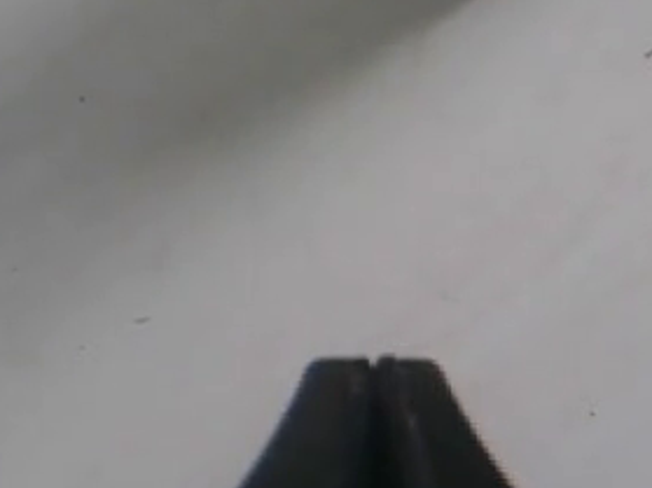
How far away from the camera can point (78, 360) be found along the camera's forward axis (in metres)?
0.31

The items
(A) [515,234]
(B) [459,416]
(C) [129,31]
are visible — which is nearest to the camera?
(B) [459,416]

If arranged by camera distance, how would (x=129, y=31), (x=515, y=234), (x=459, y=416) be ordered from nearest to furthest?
(x=459, y=416)
(x=129, y=31)
(x=515, y=234)

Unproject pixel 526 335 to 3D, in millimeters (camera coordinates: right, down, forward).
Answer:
(57, 26, 326)

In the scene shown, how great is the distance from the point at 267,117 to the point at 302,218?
1.14 inches

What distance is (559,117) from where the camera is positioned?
1.036 feet

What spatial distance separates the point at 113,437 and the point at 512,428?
110 millimetres

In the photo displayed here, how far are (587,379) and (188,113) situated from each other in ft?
0.45

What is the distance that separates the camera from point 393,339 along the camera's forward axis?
32.2 cm

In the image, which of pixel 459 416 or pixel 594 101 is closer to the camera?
pixel 459 416

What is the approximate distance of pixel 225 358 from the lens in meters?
0.32

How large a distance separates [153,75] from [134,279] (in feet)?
0.18

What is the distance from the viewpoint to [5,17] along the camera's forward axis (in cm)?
29.4

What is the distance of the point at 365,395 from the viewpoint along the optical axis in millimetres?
107

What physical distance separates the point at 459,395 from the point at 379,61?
0.316ft

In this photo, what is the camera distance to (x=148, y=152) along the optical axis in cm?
30.5

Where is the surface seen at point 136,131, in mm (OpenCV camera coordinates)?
(-50, -30, 303)

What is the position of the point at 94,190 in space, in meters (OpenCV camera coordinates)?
(-0.061, -0.014, 0.305)

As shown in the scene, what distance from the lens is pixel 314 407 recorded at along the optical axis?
0.10 metres

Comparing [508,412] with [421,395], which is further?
[508,412]

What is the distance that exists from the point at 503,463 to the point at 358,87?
115mm

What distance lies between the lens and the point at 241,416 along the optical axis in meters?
0.32

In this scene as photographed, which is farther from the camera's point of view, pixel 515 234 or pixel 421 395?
pixel 515 234
